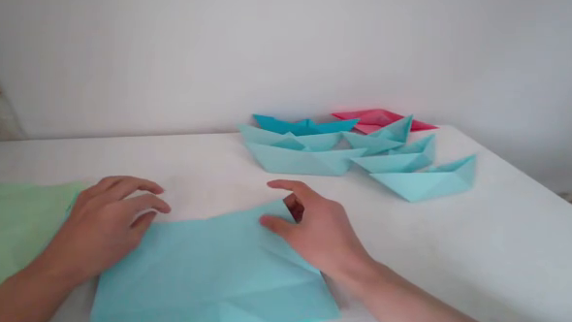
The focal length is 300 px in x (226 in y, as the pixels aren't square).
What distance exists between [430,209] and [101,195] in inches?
15.79

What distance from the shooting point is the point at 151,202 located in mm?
330

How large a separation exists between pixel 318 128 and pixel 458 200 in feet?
0.792

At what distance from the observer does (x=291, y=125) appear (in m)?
0.551

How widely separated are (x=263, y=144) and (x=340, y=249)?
0.227 meters

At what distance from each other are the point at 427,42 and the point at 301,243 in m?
0.615

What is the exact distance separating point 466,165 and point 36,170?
63.9 centimetres

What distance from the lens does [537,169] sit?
105.3 centimetres

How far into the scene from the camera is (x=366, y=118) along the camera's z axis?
1.912 ft

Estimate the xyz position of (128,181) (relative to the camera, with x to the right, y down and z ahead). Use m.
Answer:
(-0.175, 0.030, 0.329)

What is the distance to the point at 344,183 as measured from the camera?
47.8 cm

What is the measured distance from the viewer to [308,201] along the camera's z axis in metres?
0.345

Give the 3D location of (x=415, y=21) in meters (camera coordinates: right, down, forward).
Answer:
(0.275, -0.388, 0.607)

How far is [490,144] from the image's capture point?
2.800 ft

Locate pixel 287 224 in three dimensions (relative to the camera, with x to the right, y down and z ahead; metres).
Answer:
(-0.001, 0.085, 0.348)

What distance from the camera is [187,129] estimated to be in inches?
20.44

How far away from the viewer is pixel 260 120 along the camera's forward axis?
1.797 ft
